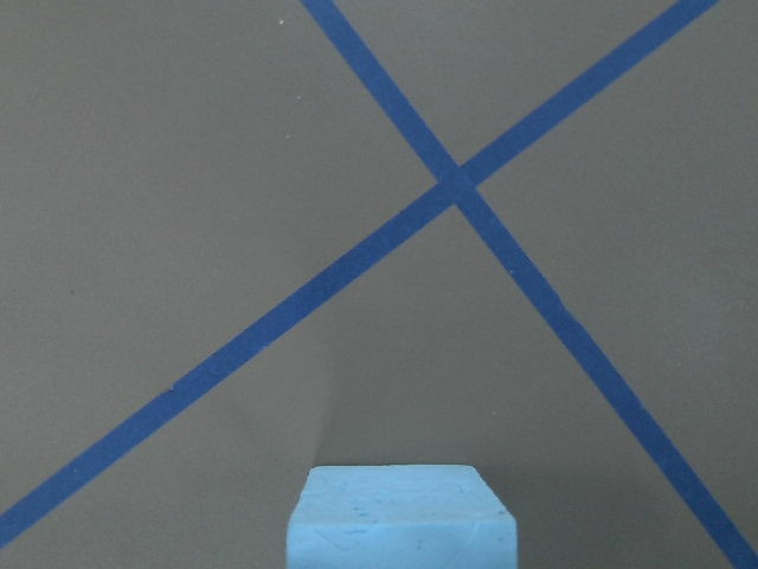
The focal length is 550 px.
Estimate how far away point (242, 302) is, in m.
0.208
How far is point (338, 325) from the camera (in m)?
0.209
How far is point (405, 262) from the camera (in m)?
0.211
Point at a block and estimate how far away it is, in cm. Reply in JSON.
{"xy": [417, 516], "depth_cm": 15.3}
